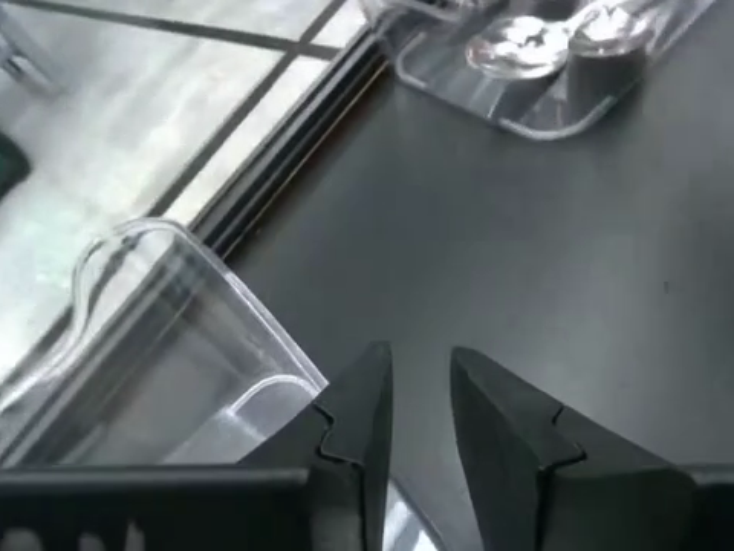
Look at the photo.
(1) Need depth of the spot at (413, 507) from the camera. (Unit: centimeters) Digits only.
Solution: 19.4
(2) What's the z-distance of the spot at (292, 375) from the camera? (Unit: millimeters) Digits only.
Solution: 243
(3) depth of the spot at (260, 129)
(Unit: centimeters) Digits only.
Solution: 174.2
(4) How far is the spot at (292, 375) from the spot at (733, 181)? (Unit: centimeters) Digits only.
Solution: 22.0
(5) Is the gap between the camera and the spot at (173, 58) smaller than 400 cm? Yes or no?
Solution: yes
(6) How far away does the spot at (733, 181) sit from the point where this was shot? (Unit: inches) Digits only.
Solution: 8.4
